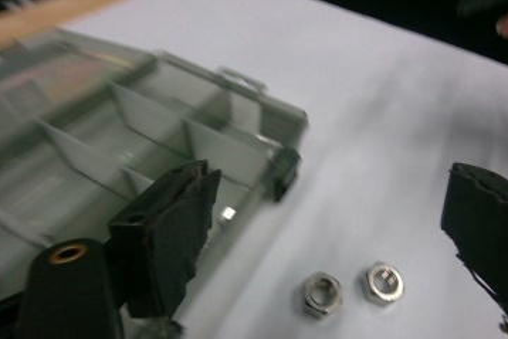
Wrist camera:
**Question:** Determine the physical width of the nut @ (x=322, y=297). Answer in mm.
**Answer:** 20

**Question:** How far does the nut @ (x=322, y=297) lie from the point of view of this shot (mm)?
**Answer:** 173

